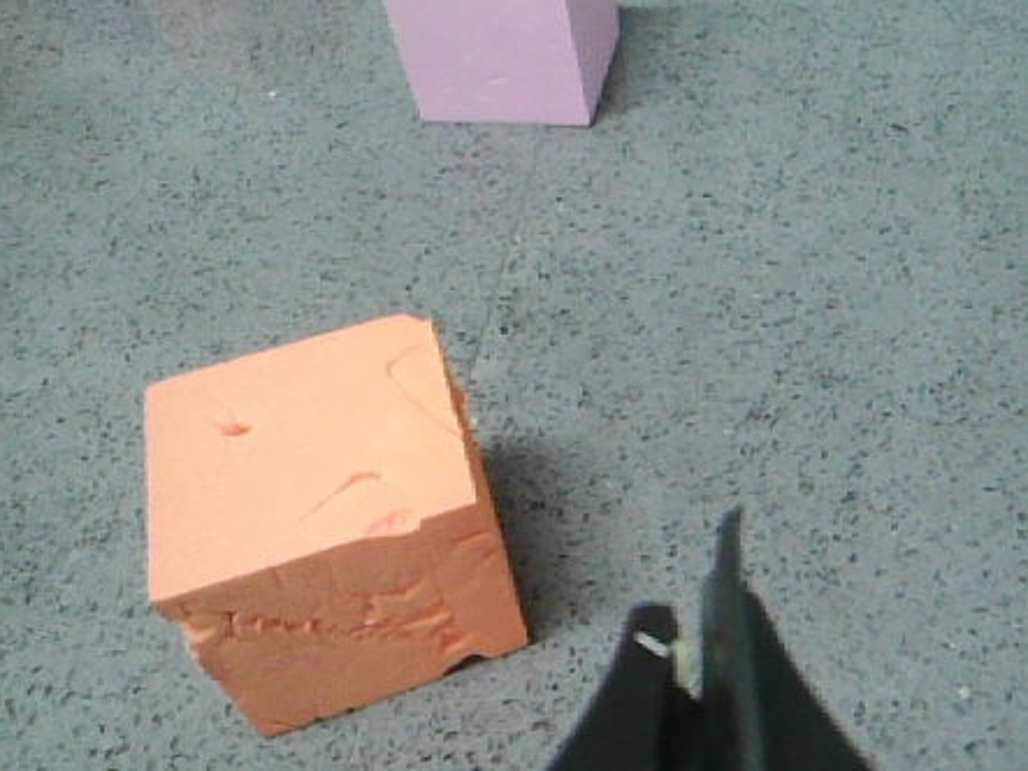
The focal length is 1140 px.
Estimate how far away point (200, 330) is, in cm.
35.1
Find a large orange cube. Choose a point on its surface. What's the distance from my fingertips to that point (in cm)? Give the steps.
Where the fingertips would meet: at (706, 688), depth ≈ 11.7 cm
Large orange cube: at (330, 565), depth ≈ 22.4 cm
Ahead = object depth − fingertip depth = 22.4 − 11.7 = 10.7 cm
Right of the fingertips ≈ -7.1 cm
Down from the fingertips ≈ 0.5 cm
Distance = √(ahead² + right² + down²) = √(10.7² + (-7.1)² + 0.5²) = 12.9 cm
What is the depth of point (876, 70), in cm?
41.3
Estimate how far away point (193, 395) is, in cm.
25.0
